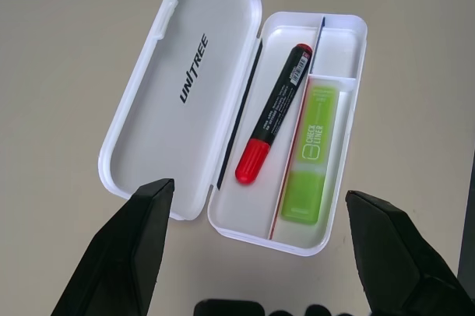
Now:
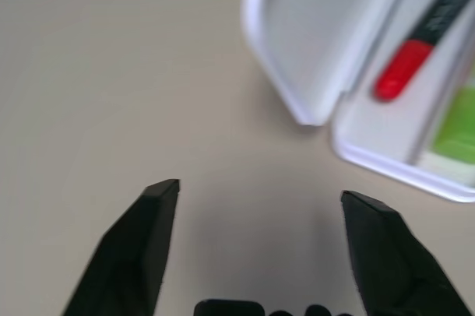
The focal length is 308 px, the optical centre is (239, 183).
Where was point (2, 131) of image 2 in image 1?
out of view
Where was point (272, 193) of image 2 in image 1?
[174, 273]
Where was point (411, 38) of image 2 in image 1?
[254, 137]
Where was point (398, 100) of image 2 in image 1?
[255, 182]
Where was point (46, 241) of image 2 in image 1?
out of view
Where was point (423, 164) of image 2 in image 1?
[279, 230]
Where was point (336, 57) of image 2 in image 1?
[200, 161]
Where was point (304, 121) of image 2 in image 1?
[180, 218]
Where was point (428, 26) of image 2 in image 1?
[264, 126]
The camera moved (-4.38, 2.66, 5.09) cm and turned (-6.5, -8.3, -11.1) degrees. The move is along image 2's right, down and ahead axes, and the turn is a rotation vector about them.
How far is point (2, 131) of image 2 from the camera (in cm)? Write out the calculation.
Same point in image 1: out of view, so can't triangulate
Estimated depth ≈ 27.5 cm
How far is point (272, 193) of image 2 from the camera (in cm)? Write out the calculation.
Same point in image 1: (174, 273)
Lens distortion: small
With the camera's turn undone = (174, 273) rotated by (6.5, 8.3, 11.1) degrees = (208, 226)
Shift in x = 208 - 272 = -64 px
Pixels from centre = 208 - 239 = -31 px
Depth = (focal length × move right - pixels from centre × move ahead) / shift = (308 × (-4.38) - (-31) × 5.09) / (-64) = (-1349.04 - (-157.79)) / (-64) = -1191.25 / (-64) = 18.6 cm
